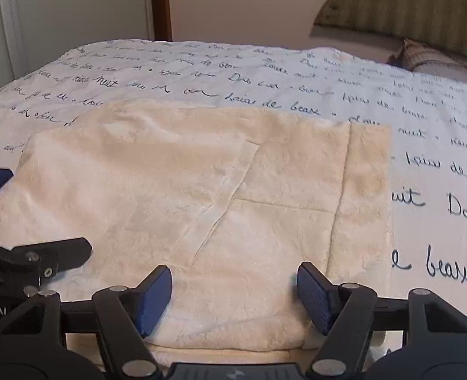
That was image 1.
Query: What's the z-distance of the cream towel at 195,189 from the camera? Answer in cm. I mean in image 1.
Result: The cream towel at 195,189 sits about 20.7 centimetres away.
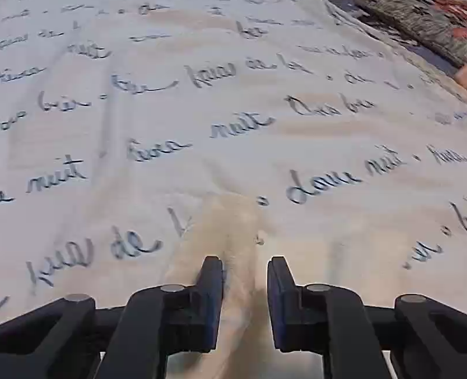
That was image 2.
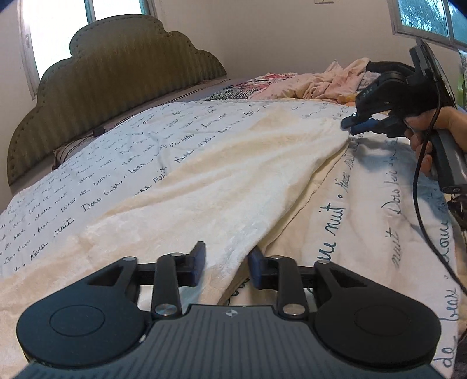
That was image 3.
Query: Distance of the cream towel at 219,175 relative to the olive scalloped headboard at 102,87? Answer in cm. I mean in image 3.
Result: Best guess: 142.0 centimetres.
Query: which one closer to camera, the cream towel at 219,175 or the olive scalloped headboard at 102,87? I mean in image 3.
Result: The cream towel is nearer.
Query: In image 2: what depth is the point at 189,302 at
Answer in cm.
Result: Roughly 9.7 centimetres.
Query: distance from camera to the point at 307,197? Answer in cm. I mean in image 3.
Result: Around 20.5 centimetres.
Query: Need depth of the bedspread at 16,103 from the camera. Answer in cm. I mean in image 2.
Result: I'd estimate 26.4 centimetres.
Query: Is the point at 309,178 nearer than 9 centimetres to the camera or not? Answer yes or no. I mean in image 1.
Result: No
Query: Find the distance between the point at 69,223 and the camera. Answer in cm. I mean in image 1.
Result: It's 18.6 centimetres away.
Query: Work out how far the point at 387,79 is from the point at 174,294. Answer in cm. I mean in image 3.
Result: That's roughly 26.6 centimetres.
